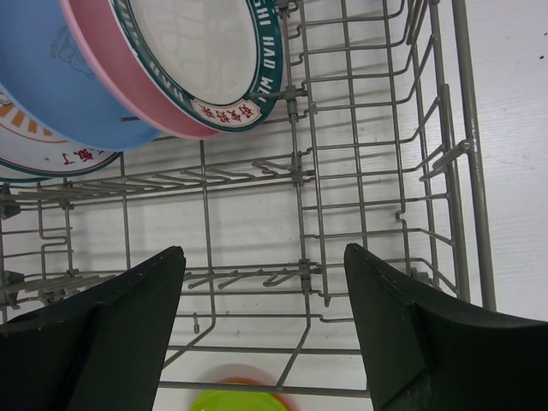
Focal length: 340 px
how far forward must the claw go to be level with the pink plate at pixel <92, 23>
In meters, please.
Close to 0.149 m.
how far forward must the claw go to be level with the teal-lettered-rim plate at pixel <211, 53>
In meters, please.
Close to 0.210 m.
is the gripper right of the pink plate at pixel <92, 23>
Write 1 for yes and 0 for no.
1
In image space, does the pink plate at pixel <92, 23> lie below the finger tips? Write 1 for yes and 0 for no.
0.
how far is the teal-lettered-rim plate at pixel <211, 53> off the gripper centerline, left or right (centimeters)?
Roughly 4.9 cm to the left for the teal-lettered-rim plate at pixel <211, 53>.
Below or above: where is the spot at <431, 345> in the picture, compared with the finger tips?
In the picture, the spot at <431, 345> is below the finger tips.
